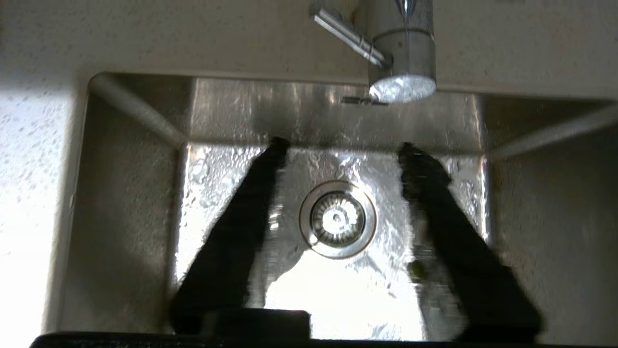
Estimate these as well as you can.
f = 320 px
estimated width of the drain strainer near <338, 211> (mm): 111
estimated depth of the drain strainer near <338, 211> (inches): 18.6
